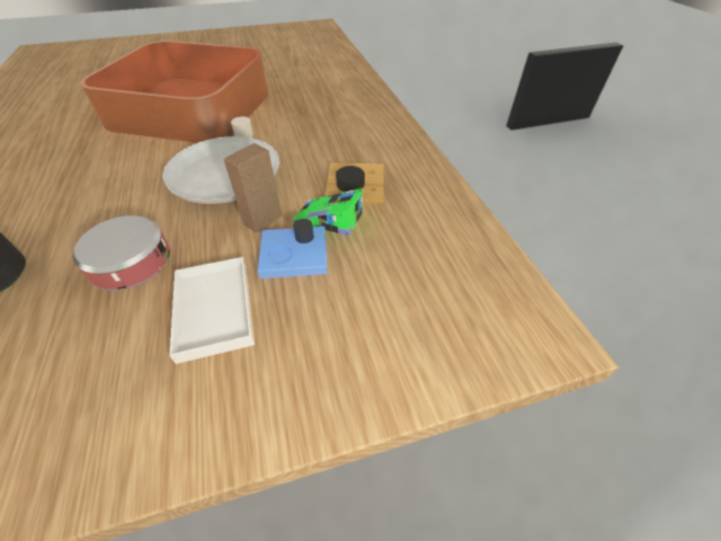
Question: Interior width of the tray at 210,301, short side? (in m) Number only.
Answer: 0.066

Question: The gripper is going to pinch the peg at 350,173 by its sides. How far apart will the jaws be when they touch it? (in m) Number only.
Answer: 0.038

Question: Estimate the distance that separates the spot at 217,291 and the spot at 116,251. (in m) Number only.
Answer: 0.107

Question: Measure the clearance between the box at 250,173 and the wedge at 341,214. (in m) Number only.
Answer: 0.015

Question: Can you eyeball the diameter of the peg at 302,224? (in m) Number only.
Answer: 0.022

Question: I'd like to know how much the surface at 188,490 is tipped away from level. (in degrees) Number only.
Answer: 0

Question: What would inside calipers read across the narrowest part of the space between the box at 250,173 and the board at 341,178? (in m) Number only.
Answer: 0.059

